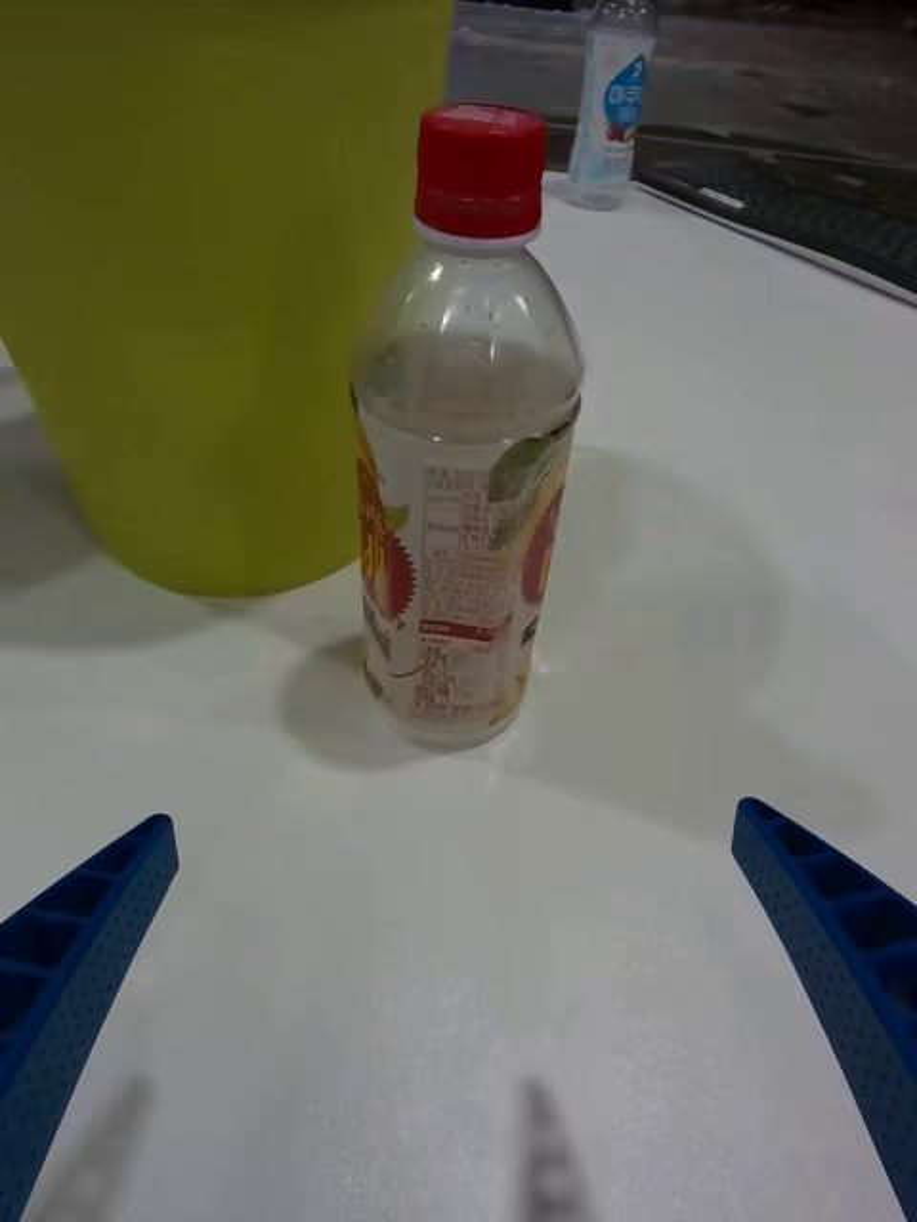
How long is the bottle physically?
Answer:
202mm
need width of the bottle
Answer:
63mm
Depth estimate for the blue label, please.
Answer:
704mm
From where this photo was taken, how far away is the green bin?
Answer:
245mm
